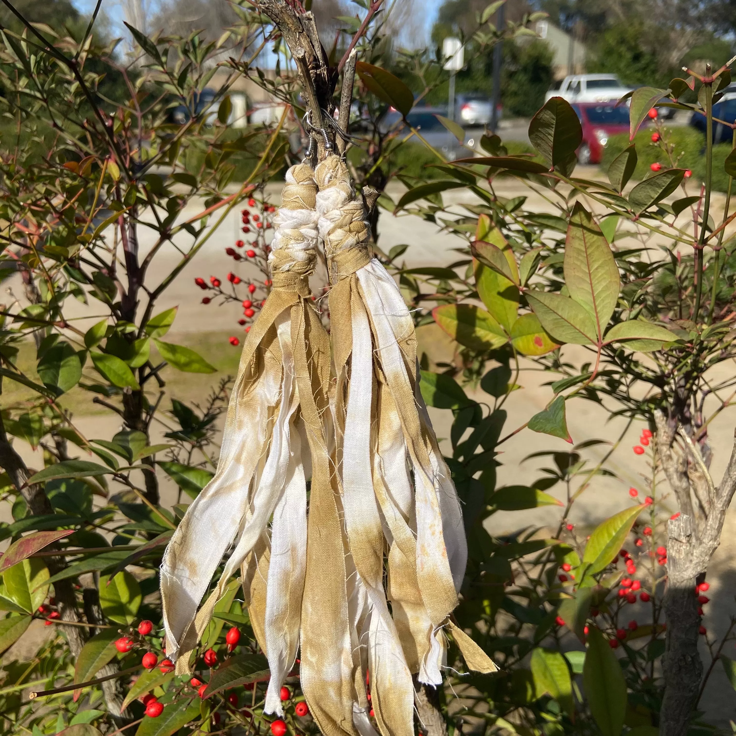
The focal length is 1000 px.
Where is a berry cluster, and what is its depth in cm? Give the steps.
Pixel: (250, 256)
Opposite edges: (229, 343), (263, 202)
Size in pixels = √((263 - 229)² + (343 - 202)²) = 145 px
True size ≈ 9.6 cm
Distance from the camera = focal length × true size / size in pixels = 1000 × 9.6 / 145 = 66.2 cm
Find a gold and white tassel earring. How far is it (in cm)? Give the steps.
Pixel: (264, 461)
Opposite edges: (268, 712), (312, 171)
Size in pixels = √((312 - 268)² + (712 - 171)²) = 543 px
True size ≈ 18.9 cm
Distance from the camera = focal length × true size / size in pixels = 1000 × 18.9 / 543 = 34.8 cm
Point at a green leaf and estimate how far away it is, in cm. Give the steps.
Pixel: (590, 268)
Opposite edges: (575, 203), (602, 334)
Size in pixels = √((602 - 575)² + (334 - 203)²) = 134 px
True size ≈ 5.3 cm
Distance from the camera = focal length × true size / size in pixels = 1000 × 5.3 / 134 = 39.6 cm
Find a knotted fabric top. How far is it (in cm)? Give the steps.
Pixel: (295, 233)
Opposite edges: (290, 290), (301, 163)
Size in pixels = √((301 - 290)² + (290 - 163)²) = 127 px
True size ≈ 4.3 cm
Distance from the camera = focal length × true size / size in pixels = 1000 × 4.3 / 127 = 33.9 cm
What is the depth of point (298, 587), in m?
0.35
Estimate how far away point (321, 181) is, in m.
0.34
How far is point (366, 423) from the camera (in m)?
0.33
